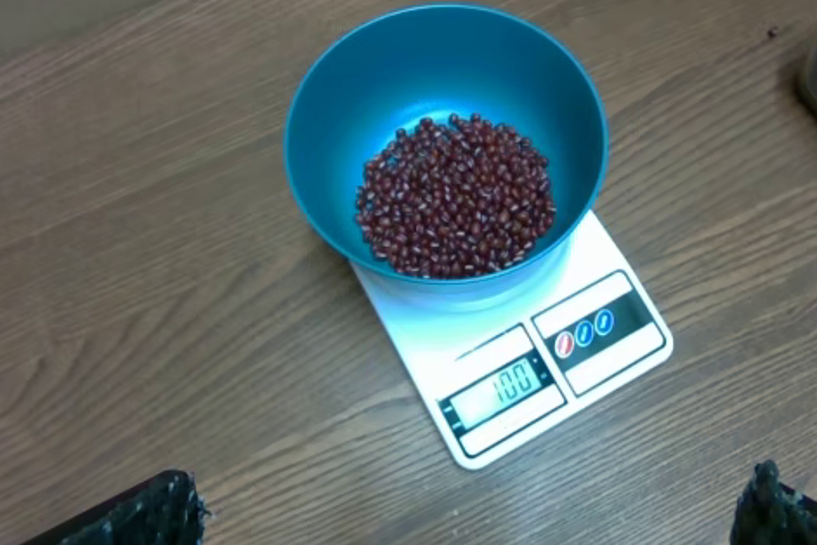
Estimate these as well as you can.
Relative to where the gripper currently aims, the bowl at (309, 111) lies 91 millimeters left and 32 millimeters up.
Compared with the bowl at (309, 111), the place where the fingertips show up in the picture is lower.
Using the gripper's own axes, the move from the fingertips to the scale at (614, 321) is 85 millimeters right, 90 millimeters down and 237 millimeters forward.
